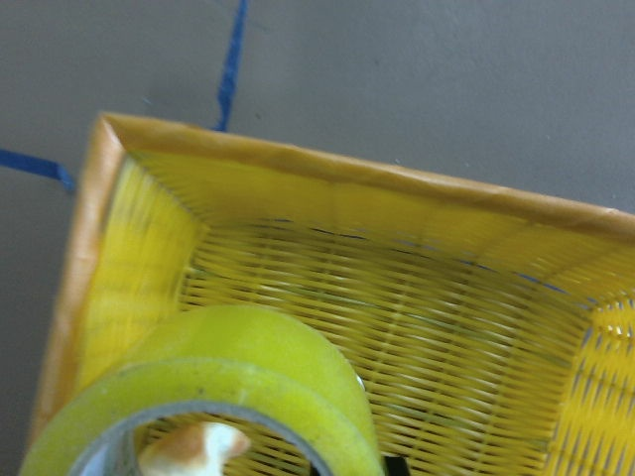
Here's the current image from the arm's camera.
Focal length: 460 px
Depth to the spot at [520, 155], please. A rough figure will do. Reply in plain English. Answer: I'd say 30 cm.
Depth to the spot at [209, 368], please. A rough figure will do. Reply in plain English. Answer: I'd say 12 cm.
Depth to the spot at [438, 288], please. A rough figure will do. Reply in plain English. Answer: I'd say 29 cm.
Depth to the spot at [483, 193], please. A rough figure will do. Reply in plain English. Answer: I'd say 21 cm.
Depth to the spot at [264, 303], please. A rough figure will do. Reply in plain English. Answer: I'd say 30 cm.
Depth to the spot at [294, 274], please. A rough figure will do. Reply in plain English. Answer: I'd say 30 cm.
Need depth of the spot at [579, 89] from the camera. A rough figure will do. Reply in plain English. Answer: Around 30 cm.
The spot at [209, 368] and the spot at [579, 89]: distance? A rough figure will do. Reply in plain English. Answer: They're about 30 cm apart.
